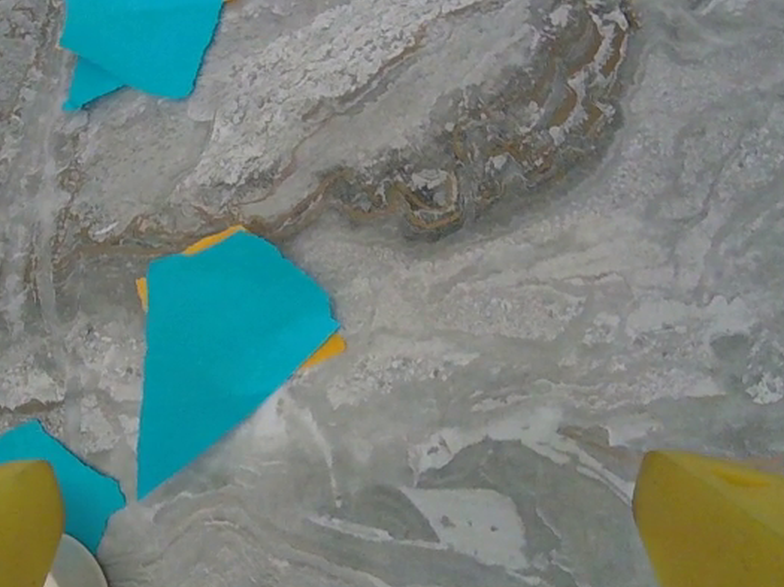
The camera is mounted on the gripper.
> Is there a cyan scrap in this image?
Yes
